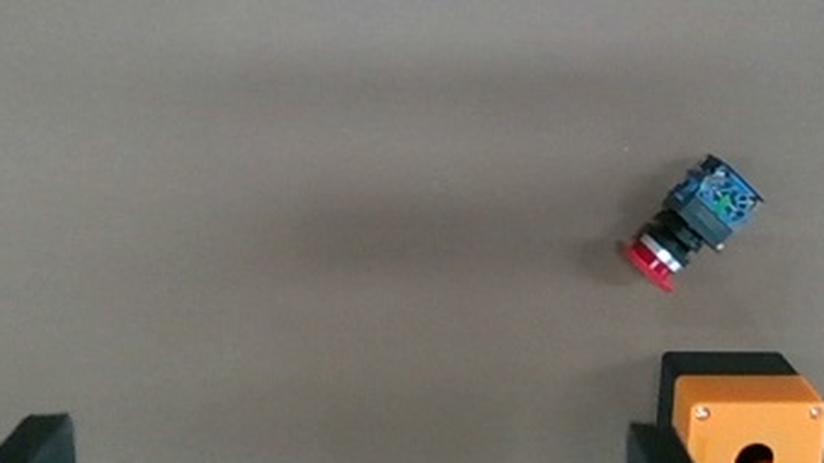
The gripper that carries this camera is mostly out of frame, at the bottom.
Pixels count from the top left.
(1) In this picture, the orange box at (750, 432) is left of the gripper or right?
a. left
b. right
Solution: b
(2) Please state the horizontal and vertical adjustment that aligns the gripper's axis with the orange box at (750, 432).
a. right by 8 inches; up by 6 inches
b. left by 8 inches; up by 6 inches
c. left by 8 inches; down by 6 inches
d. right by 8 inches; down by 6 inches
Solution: d
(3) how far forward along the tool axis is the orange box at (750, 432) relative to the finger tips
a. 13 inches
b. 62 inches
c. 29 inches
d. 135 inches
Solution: a
